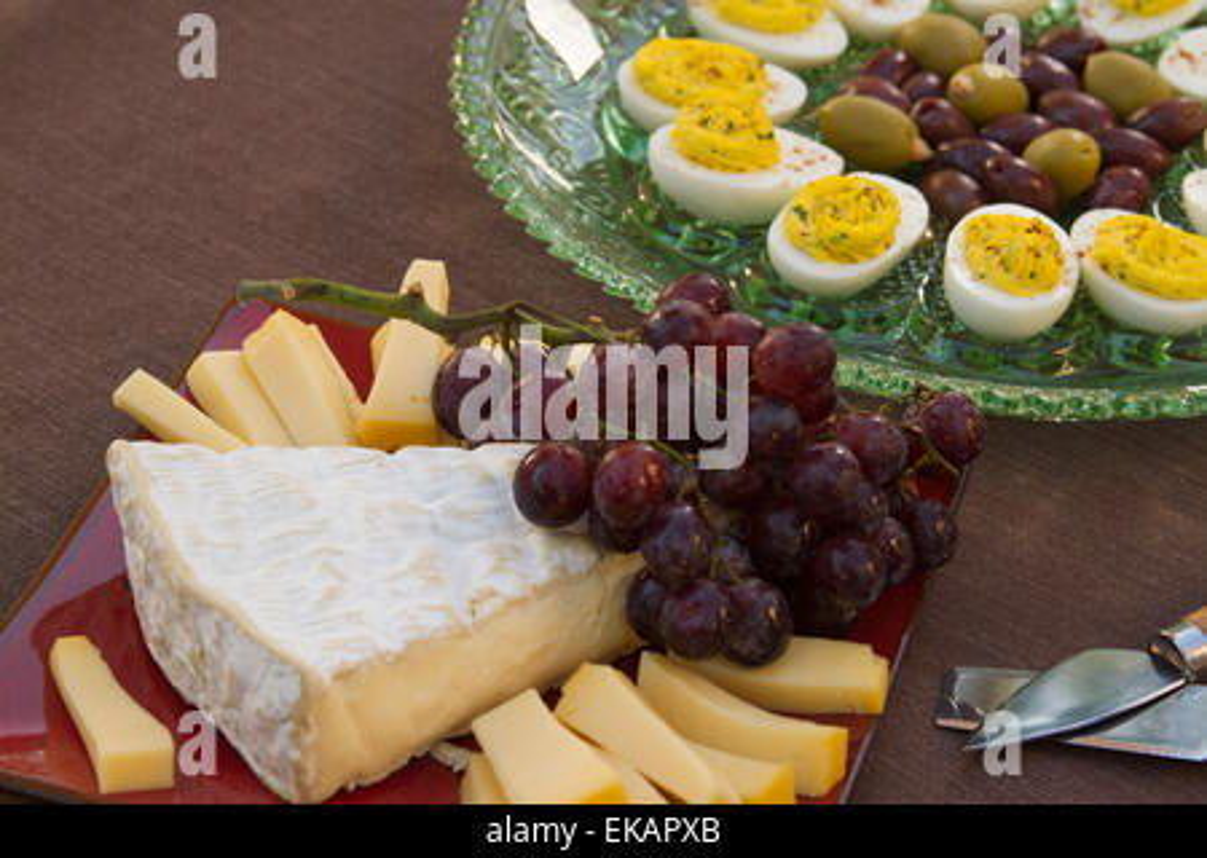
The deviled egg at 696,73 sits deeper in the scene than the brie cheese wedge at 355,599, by 25.9 centimeters.
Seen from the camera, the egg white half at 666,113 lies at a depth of 82.2 centimeters.
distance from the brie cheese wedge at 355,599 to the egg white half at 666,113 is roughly 30.0 centimeters
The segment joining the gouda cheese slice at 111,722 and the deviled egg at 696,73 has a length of 35.8 centimeters.
